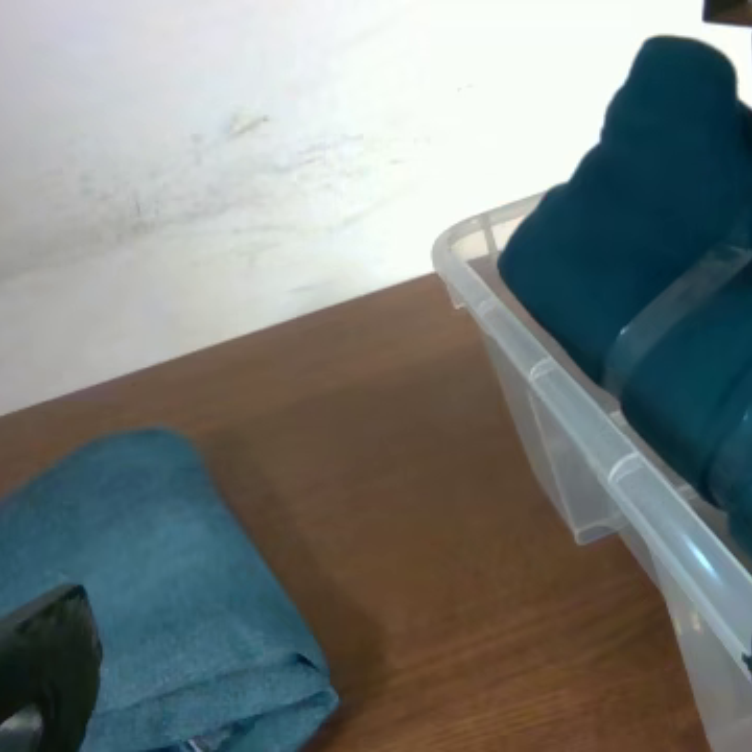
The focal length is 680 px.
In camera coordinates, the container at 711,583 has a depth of 13.5 centimeters.
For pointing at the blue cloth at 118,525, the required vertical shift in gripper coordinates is down.
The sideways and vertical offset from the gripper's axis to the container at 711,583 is 5.6 centimeters to the right and 2.4 centimeters down.
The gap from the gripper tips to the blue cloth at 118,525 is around 28.5 centimeters.
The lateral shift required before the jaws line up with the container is 5.6 centimeters to the right.
